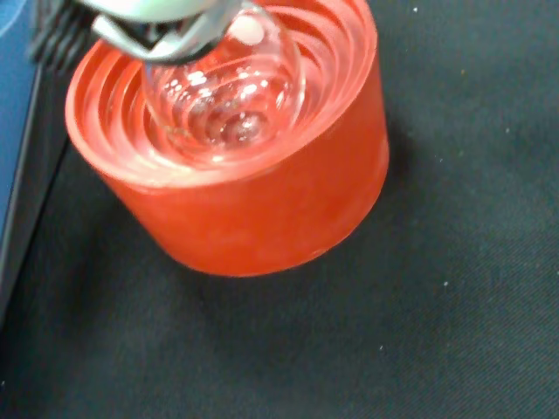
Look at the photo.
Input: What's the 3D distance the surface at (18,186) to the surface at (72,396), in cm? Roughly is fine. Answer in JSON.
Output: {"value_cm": 7}
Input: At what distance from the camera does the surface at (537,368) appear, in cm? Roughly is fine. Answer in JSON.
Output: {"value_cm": 13}
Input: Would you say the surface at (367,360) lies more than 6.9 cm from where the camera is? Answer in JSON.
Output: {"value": true}
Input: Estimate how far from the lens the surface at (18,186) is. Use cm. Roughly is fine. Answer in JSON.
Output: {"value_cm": 17}
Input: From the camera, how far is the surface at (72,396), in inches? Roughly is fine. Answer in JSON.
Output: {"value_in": 6}
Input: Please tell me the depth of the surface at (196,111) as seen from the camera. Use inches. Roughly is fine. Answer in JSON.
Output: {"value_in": 6}
